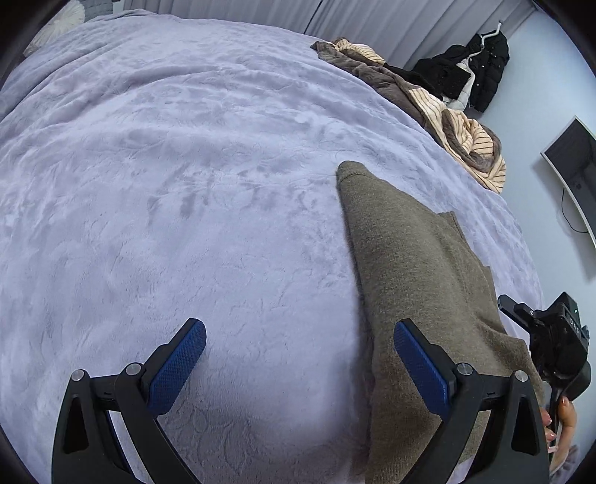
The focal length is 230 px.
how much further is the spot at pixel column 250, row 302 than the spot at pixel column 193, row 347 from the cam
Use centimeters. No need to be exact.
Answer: 5
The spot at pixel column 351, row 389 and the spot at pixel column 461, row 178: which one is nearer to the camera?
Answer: spot at pixel column 351, row 389
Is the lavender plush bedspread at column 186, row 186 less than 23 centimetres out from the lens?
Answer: Yes
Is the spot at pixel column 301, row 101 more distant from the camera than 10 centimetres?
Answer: Yes
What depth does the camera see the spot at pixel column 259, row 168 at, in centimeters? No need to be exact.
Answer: 22
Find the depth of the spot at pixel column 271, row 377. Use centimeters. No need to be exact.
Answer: 13
